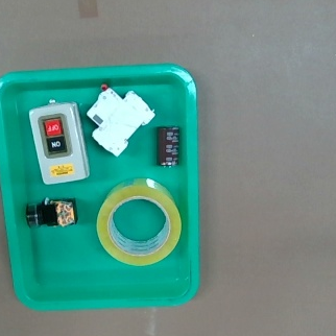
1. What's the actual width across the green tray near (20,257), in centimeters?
26.5
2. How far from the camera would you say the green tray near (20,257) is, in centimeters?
56.6
